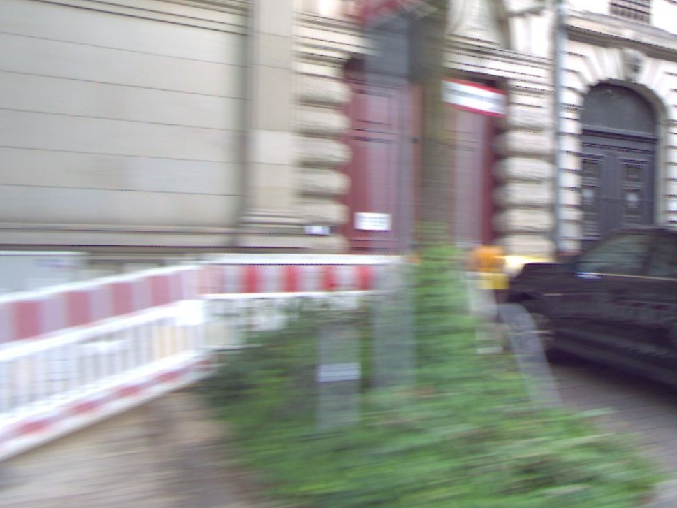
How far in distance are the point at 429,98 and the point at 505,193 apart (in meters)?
6.87

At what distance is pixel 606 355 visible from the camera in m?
6.38

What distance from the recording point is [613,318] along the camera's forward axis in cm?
820

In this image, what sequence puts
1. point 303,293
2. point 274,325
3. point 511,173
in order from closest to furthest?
point 274,325, point 303,293, point 511,173

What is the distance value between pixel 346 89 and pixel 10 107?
13.9 ft

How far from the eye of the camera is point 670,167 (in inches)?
482

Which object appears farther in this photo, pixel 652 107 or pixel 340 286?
pixel 652 107

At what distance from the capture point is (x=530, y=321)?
760 cm

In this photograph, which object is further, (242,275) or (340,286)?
(340,286)

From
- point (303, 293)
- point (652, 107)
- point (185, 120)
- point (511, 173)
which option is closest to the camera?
point (303, 293)

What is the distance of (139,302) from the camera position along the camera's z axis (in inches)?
229

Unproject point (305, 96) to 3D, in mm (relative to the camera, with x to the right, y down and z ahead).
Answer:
(-414, -2032, 9402)

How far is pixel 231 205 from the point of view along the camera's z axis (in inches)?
364

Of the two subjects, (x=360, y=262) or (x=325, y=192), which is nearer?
(x=360, y=262)

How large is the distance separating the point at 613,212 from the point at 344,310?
8.68 meters

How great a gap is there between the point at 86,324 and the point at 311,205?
457cm

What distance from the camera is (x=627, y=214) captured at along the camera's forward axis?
40.7 feet

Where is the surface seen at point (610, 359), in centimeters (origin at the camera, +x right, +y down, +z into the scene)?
(262, 98, 634)

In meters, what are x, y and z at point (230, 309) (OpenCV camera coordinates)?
(-0.94, 0.48, 6.45)

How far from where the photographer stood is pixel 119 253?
8745 mm

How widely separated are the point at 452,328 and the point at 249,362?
260 cm

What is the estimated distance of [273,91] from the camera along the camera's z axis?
9.18 meters

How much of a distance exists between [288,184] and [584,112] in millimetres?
8057
